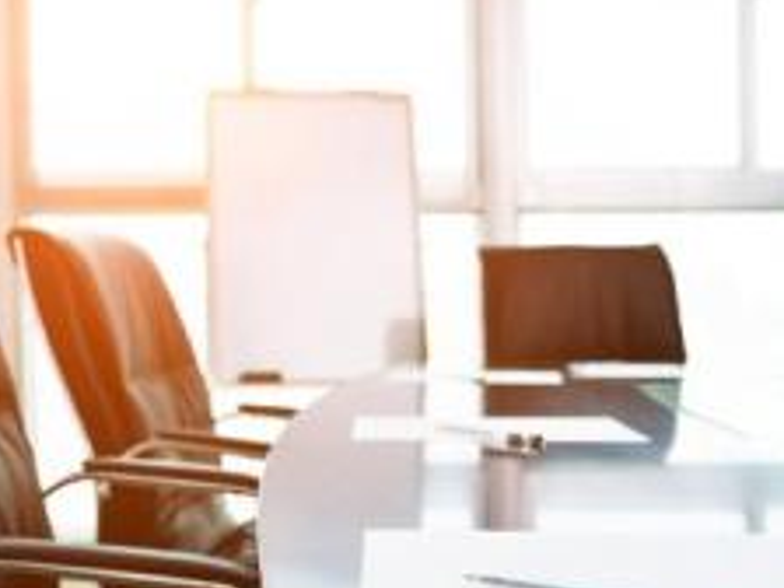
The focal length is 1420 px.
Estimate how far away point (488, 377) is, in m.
3.004
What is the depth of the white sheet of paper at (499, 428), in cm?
188.5
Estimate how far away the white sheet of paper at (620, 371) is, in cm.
300.6
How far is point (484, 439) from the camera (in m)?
1.643
